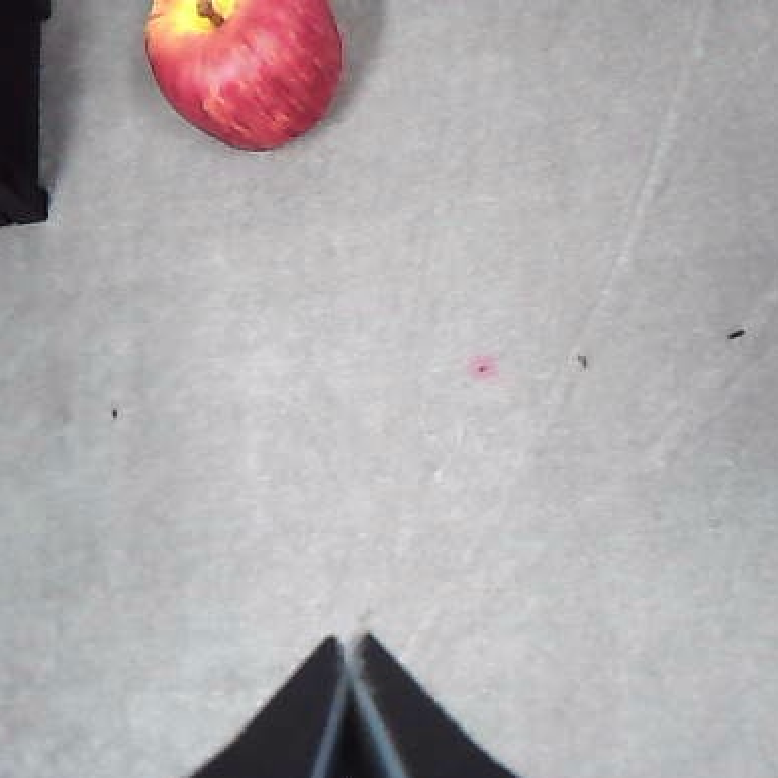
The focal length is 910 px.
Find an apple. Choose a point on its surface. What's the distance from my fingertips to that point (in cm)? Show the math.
Where the fingertips would meet: pixel (352, 658), depth ≈ 13.4 cm
Apple: pixel (247, 67), depth ≈ 34.3 cm
Ahead = object depth - fingertip depth = 34.3 - 13.4 = 20.9 cm
Right of the fingertips ≈ -4.0 cm
Down from the fingertips ≈ -18.2 cm
Total distance = √(ahead² + right² + down²) = √(20.9² + (-4.0)² + (-18.2)²) = 28.0 cm
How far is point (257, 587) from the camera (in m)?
0.366
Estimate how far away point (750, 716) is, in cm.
30.9
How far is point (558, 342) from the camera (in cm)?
34.8
